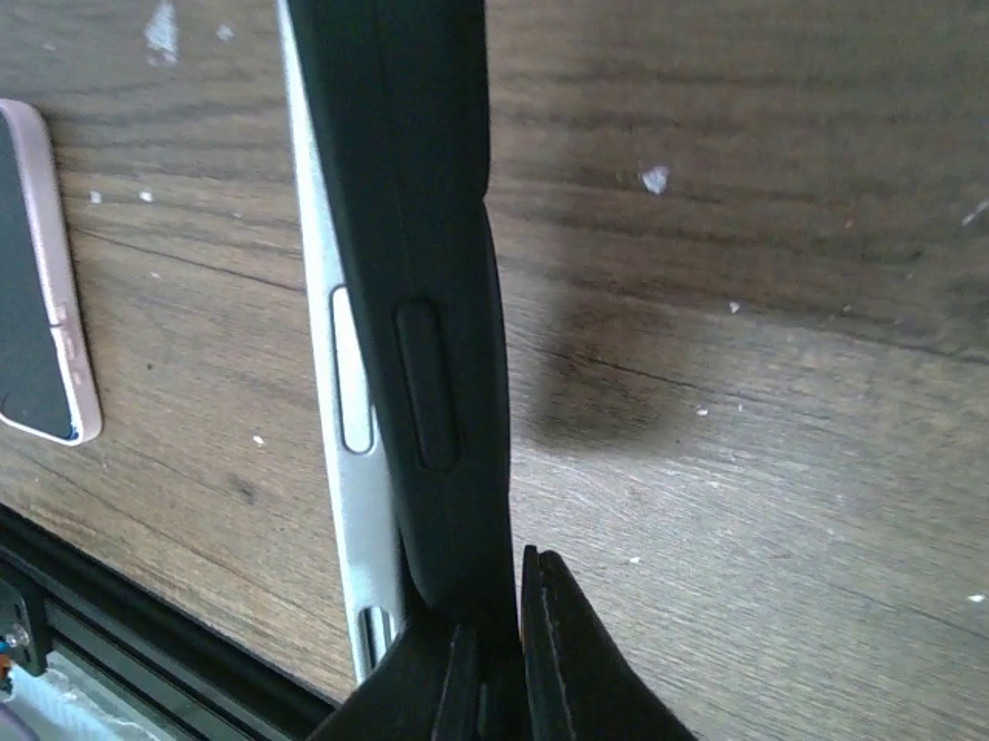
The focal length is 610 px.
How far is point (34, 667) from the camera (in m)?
0.380
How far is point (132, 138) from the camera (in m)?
0.224
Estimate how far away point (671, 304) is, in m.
0.148
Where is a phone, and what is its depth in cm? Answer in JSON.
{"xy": [50, 400], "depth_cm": 27.8}
